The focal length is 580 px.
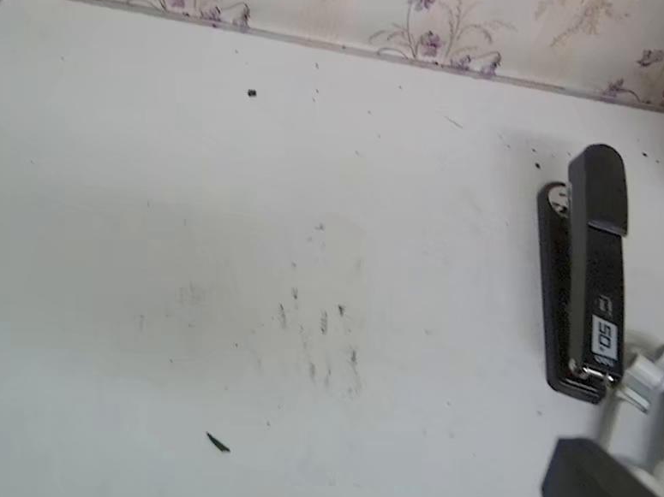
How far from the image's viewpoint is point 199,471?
11.93 inches

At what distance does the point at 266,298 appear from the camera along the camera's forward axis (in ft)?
1.167

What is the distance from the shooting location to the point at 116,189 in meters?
0.366

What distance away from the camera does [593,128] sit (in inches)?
19.76

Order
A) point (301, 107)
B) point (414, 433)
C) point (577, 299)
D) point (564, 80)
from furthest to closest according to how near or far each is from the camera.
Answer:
1. point (564, 80)
2. point (301, 107)
3. point (577, 299)
4. point (414, 433)

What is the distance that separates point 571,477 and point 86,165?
34.8 cm

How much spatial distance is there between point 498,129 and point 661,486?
249 millimetres

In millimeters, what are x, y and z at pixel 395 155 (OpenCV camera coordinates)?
(46, -68, 437)

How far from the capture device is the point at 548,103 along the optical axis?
50.6cm

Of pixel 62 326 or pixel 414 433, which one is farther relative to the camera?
pixel 414 433

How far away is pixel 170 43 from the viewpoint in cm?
44.0

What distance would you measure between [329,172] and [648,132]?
0.964 ft

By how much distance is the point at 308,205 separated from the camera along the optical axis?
39.6 centimetres

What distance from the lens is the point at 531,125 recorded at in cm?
48.6

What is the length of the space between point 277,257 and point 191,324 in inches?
2.66

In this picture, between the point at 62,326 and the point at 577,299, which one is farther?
the point at 577,299

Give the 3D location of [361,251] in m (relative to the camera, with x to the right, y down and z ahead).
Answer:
(0.018, 0.000, 0.388)

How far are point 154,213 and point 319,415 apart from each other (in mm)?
152

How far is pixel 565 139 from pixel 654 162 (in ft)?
0.244

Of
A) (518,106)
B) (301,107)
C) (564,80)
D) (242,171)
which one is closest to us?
(242,171)

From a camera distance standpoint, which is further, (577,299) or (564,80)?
(564,80)

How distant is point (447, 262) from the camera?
400 millimetres

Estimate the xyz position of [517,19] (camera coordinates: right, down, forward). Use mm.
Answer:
(159, -187, 492)
